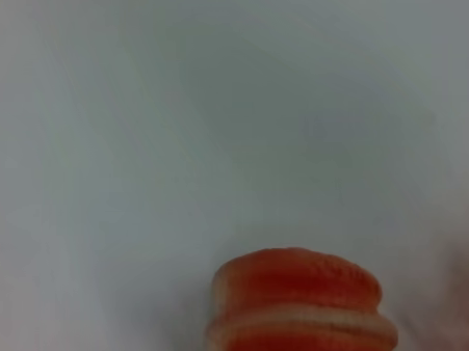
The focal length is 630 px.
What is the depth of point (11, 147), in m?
0.246
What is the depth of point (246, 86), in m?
0.276
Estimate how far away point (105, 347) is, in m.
0.222
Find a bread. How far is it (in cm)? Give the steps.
Pixel: (301, 328)
Endpoints: (209, 324), (392, 324)
Size in pixels = 392 - 209 = 183 px
Real size ≈ 6.0 cm
Distance = focal length * real size / size in pixels = 630 * 6.0 / 183 = 20.7 cm
